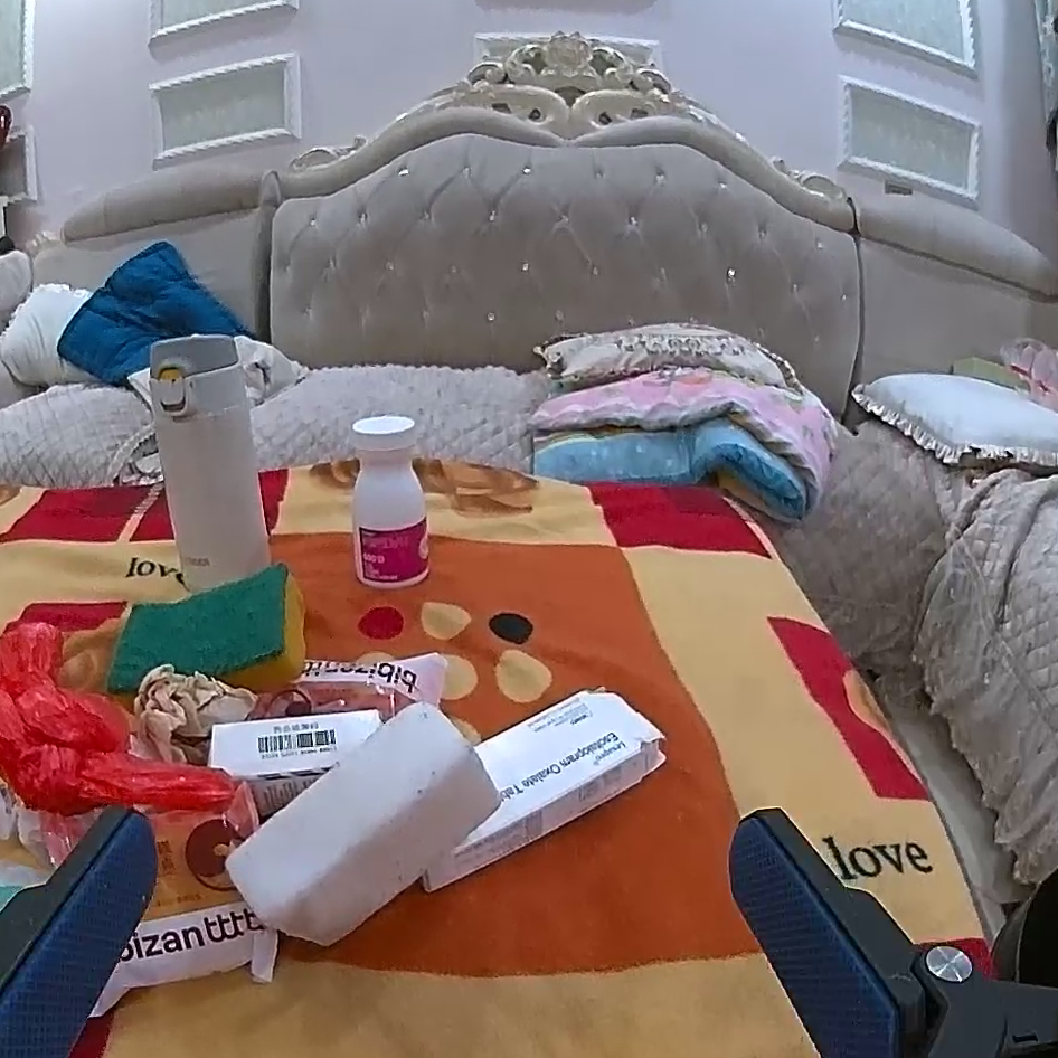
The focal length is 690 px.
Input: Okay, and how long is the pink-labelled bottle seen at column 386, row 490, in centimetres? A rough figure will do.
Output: Around 11 centimetres long.
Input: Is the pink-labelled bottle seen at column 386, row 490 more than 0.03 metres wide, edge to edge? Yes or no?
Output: Yes.
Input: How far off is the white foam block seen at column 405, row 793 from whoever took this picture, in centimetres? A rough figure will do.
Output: Roughly 21 centimetres from the viewpoint.
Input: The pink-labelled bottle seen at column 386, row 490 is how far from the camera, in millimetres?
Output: Depth: 429 millimetres.
